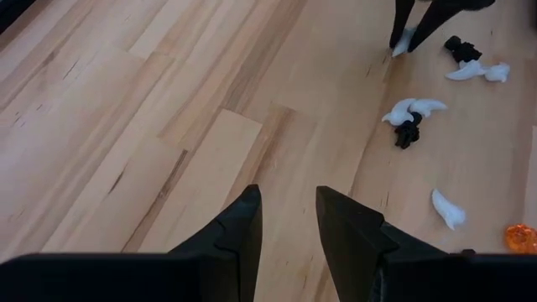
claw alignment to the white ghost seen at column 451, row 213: Right: 13.6 cm, then down: 6.4 cm
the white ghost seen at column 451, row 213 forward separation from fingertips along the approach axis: 9.2 cm
